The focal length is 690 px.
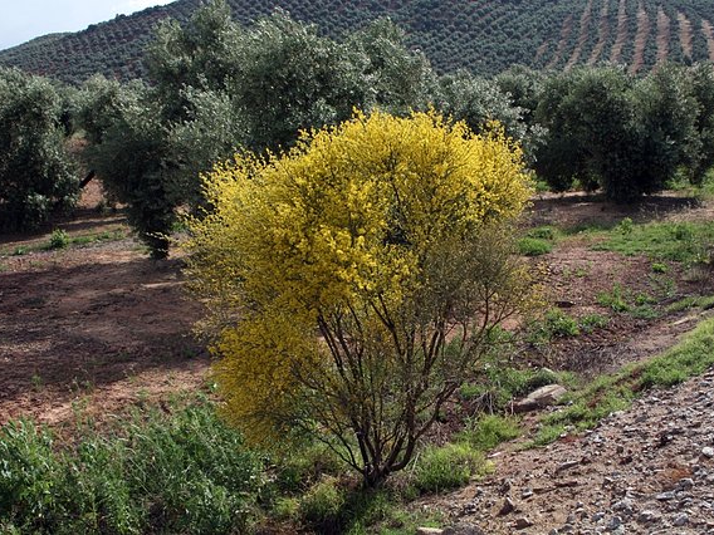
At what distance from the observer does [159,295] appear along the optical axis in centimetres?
1585

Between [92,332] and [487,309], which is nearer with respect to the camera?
[487,309]

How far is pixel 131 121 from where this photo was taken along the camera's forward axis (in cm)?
1875

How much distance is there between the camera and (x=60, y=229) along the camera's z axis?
25050mm

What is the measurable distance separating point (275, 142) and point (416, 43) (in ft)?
153

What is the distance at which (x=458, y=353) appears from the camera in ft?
27.0

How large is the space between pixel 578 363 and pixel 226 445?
5.89m

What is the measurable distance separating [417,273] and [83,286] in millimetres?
12056

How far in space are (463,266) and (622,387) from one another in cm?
345

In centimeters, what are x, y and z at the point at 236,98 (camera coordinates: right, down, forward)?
(-267, -376, 1531)

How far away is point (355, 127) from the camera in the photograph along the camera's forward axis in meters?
7.58

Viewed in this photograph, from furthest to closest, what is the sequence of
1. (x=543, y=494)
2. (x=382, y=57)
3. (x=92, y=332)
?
1. (x=382, y=57)
2. (x=92, y=332)
3. (x=543, y=494)

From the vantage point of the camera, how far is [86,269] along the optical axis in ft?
61.8

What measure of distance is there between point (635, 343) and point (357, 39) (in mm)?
11281

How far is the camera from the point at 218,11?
74.4 feet

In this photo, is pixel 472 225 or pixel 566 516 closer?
pixel 566 516

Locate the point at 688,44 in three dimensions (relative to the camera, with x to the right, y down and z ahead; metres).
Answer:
(26.34, -17.74, 54.04)

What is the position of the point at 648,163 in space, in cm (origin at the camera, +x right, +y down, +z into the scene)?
(901, -321, 2107)

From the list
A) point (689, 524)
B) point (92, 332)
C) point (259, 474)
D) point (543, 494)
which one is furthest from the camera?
point (92, 332)

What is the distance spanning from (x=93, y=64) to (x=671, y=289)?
179 feet

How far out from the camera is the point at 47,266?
1930 cm

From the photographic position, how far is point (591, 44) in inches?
2235
